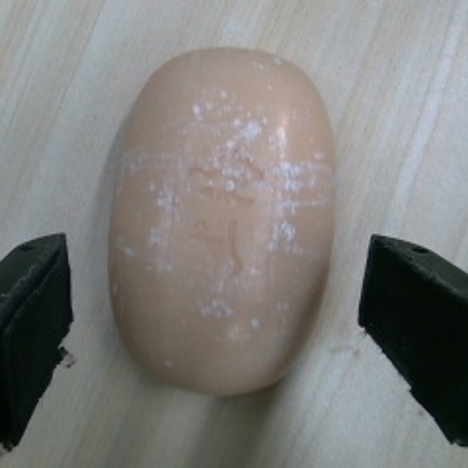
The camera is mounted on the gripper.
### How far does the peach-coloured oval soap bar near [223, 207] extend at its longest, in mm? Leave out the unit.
88

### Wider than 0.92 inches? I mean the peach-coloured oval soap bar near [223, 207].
yes

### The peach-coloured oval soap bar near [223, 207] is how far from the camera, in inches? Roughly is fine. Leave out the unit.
4

